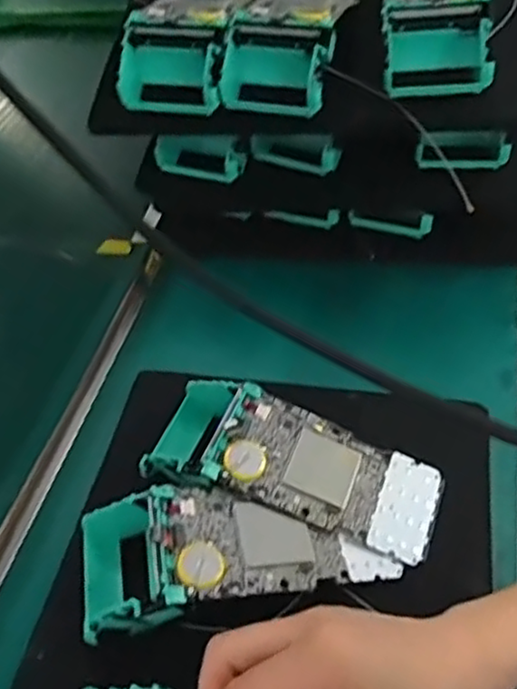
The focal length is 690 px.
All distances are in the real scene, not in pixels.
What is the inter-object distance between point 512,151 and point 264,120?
0.190m

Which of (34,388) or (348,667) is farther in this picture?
(34,388)

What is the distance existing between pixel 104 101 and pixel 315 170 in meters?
0.160

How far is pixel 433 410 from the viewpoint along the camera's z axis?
46.4cm

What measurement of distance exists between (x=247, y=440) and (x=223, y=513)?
4.6 centimetres

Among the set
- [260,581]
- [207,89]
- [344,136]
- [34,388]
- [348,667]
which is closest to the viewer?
[348,667]

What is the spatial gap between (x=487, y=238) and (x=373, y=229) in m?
0.093

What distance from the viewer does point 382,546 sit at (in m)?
0.387

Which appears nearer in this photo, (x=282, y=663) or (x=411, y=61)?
(x=282, y=663)

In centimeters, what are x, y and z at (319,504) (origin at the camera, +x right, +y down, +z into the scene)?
(3.5, 9.3, 39.3)

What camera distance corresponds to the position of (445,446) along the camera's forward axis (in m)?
0.455

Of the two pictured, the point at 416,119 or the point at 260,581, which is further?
the point at 416,119

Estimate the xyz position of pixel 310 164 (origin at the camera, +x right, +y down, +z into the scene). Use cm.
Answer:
(4.0, -13.9, 53.3)

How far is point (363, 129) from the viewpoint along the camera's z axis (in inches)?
20.79

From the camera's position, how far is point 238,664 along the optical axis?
0.289 m

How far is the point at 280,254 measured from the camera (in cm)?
59.4

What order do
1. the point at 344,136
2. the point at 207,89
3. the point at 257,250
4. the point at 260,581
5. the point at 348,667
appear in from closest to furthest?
the point at 348,667, the point at 260,581, the point at 207,89, the point at 344,136, the point at 257,250

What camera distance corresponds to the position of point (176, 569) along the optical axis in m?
0.355

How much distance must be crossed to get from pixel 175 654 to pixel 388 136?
1.290ft

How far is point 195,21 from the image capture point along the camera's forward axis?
47.8 cm

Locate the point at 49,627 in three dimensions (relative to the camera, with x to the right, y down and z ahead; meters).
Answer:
(-0.116, 0.158, 0.384)

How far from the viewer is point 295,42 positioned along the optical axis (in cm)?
47.1

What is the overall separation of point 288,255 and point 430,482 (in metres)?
0.252
